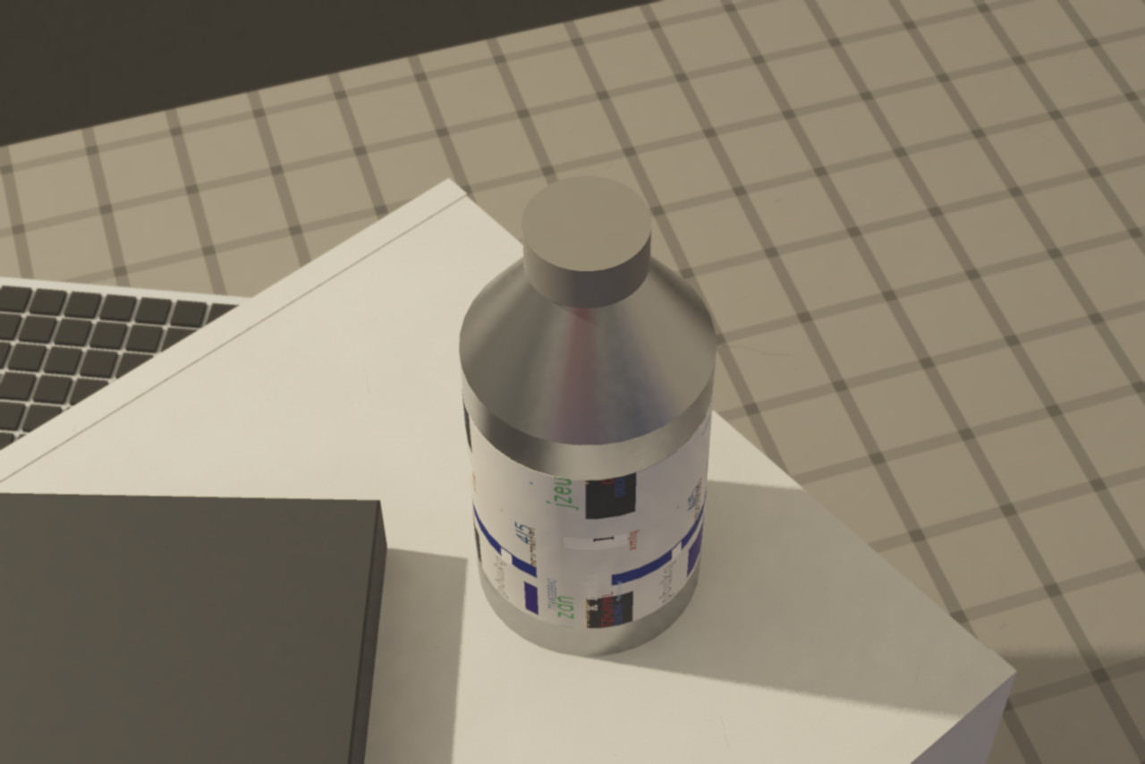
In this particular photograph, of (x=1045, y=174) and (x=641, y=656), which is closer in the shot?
(x=641, y=656)

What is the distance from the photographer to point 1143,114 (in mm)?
1131

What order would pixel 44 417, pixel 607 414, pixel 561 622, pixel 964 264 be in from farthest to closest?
pixel 964 264 > pixel 44 417 > pixel 561 622 > pixel 607 414

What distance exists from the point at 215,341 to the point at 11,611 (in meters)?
0.123

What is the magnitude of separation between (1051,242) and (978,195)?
0.051 meters

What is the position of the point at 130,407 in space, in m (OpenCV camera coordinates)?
(-0.136, 0.008, 0.598)

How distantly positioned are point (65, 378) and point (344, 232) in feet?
0.581

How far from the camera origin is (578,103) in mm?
1142

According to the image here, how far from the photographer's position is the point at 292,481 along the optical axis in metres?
0.580

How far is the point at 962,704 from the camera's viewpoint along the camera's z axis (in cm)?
53.1

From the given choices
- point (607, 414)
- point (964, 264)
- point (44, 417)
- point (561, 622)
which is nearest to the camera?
point (607, 414)

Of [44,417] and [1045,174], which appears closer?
[44,417]

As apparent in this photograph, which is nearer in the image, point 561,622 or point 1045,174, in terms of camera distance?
point 561,622

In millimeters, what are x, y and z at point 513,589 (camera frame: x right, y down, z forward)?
(-16, 56, 529)

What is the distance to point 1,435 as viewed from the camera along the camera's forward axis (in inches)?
38.35

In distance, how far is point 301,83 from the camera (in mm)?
1155

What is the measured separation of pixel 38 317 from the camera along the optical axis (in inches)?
40.23

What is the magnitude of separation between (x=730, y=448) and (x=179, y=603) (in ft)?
0.557

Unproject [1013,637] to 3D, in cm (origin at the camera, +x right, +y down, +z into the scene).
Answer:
(20.7, 12.0, 91.5)

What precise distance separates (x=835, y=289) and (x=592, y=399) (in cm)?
60.7

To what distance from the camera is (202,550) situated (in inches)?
21.09

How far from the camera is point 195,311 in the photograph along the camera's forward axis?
1.023m

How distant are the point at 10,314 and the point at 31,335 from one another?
0.020 meters
